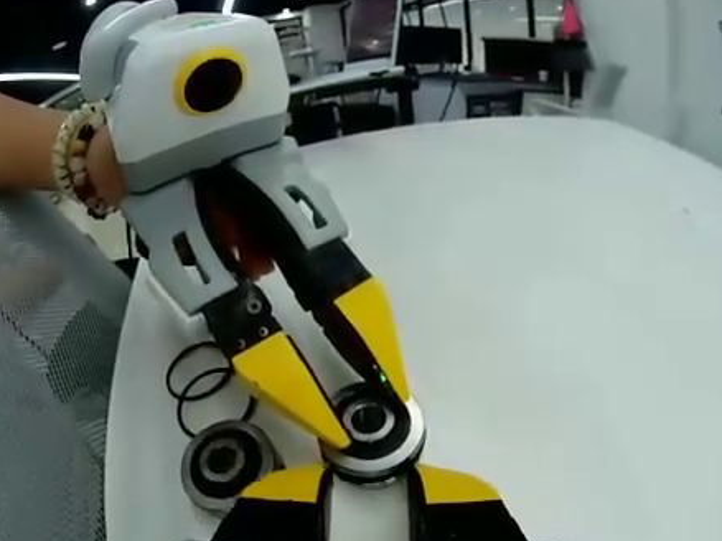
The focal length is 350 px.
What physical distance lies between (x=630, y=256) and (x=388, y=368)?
0.23 metres

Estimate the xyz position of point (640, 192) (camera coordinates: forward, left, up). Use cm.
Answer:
(33.3, -35.5, 10.8)

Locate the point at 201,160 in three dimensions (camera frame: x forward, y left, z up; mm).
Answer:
(120, 61, 43)

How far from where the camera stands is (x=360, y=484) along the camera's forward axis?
114mm

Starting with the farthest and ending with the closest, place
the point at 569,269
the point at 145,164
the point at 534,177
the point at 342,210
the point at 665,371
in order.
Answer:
the point at 534,177 → the point at 342,210 → the point at 569,269 → the point at 665,371 → the point at 145,164

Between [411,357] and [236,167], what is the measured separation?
121mm

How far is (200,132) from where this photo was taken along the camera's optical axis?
0.10 meters

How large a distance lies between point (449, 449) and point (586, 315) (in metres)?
0.12

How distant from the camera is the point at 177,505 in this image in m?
0.11

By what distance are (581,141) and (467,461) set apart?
0.65 m

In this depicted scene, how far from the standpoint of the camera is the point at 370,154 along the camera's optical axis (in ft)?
1.58

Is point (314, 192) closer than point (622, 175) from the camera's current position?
Yes

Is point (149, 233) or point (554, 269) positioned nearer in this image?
point (149, 233)

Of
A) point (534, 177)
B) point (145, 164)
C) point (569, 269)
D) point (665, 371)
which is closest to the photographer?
point (145, 164)

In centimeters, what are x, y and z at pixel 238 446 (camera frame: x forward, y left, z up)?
(11.5, 4.8, -6.6)

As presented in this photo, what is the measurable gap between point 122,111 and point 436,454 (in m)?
0.17

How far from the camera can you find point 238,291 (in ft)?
0.39

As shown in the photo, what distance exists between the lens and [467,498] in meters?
0.07

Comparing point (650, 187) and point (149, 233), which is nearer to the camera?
point (149, 233)

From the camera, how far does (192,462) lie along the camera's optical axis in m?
0.11

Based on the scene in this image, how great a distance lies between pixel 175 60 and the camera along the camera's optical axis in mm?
81

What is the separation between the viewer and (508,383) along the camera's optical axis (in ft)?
0.49

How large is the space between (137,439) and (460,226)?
0.888ft
